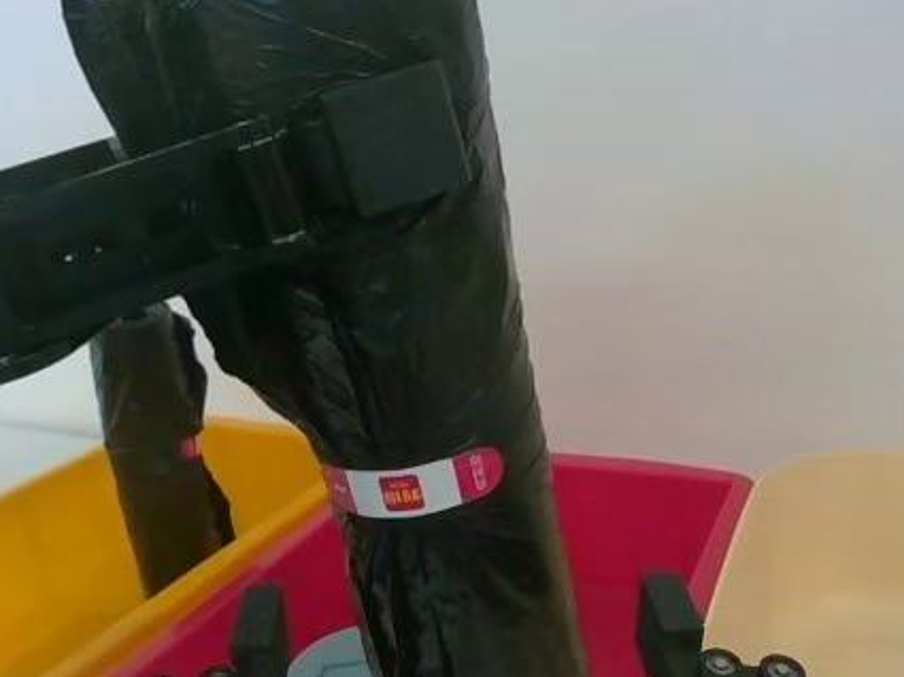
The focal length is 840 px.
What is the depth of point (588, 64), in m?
0.434
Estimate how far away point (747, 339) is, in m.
0.448
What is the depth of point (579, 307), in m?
0.483
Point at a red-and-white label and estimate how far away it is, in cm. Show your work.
Location: (441, 484)
Opposite edges: (333, 496), (500, 476)
Apparent size = √((500 - 333)² + (496 - 476)²) = 168 px
Physical size ≈ 3.3 cm
Depth = focal length × physical size / apparent size = 840 × 3.3 / 168 = 16.5 cm
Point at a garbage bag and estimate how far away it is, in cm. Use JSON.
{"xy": [386, 345], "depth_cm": 14.3}
